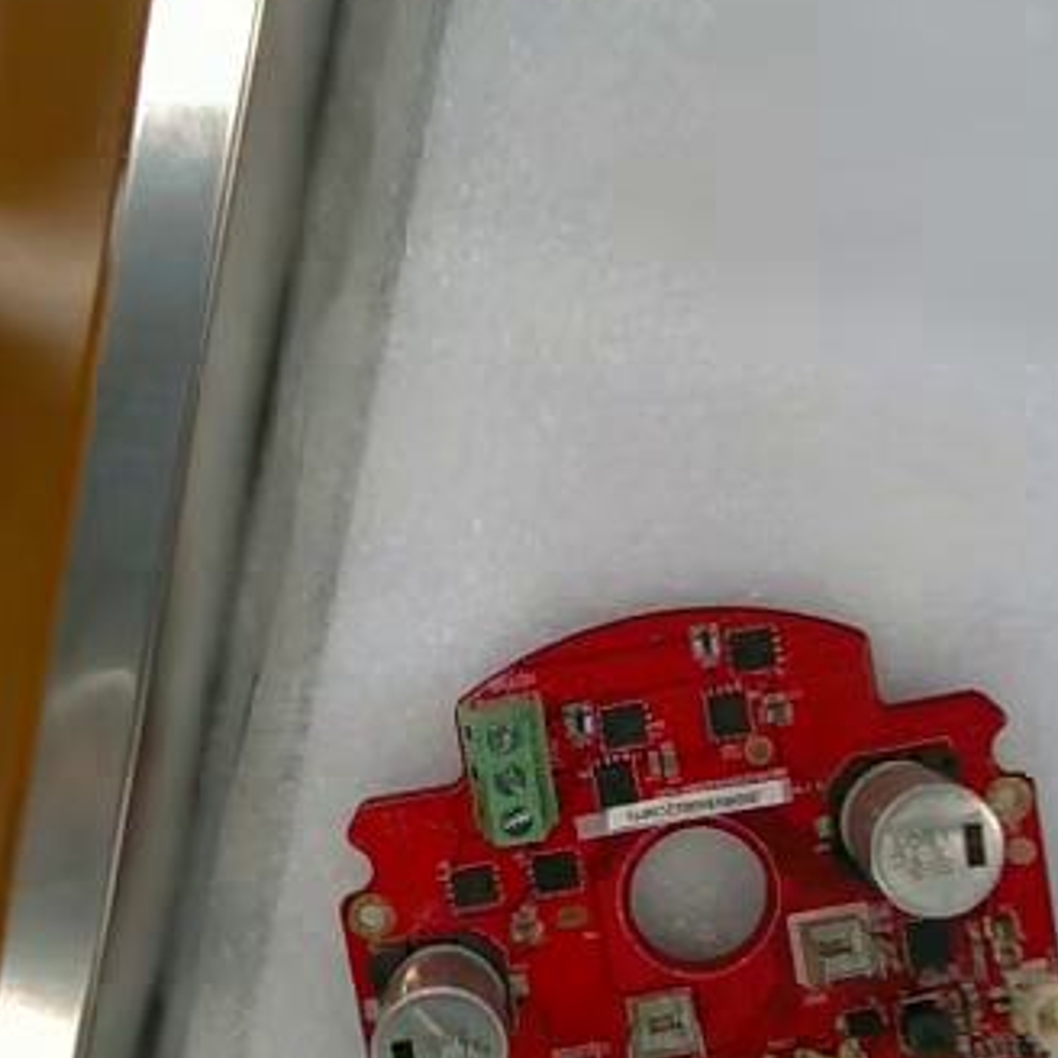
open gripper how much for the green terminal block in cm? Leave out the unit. 1.0
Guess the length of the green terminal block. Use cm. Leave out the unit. 1.8
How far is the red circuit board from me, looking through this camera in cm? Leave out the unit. 16.4
